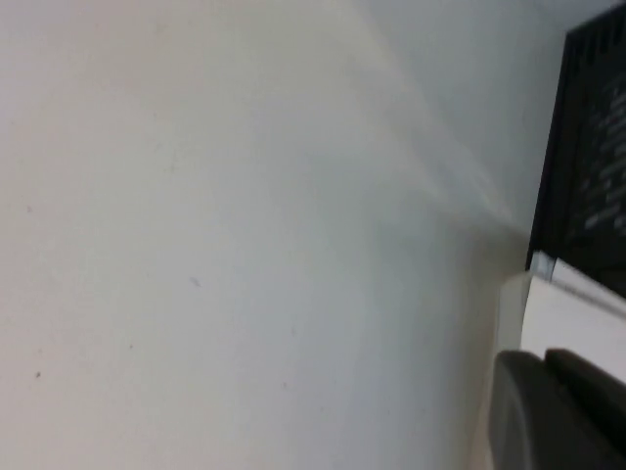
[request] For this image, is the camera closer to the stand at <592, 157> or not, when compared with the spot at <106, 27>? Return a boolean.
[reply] false
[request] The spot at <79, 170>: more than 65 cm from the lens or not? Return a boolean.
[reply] false
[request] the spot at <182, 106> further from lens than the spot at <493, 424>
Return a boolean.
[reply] true
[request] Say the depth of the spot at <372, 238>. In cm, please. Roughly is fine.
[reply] around 38 cm
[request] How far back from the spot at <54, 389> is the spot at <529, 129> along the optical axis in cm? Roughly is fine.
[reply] around 24 cm
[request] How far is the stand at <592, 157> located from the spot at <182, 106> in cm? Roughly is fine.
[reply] around 29 cm
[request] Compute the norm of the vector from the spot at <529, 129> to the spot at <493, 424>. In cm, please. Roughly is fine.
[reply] around 44 cm
